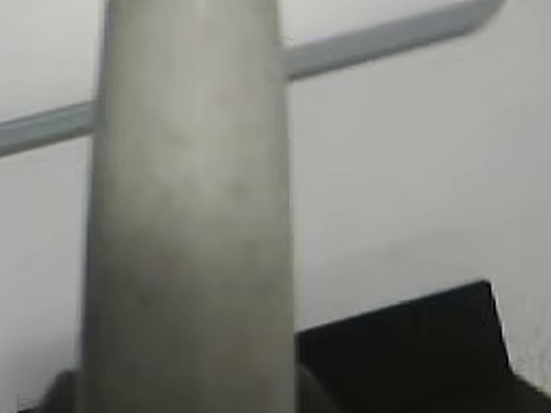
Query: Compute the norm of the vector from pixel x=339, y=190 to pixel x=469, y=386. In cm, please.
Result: 7.5
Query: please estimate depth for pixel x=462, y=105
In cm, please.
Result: 33.7
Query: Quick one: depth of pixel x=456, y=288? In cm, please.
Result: 34.0
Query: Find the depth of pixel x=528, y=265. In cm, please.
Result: 34.5
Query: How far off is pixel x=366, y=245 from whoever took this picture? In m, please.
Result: 0.338
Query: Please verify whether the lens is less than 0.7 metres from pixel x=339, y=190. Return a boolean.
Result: true
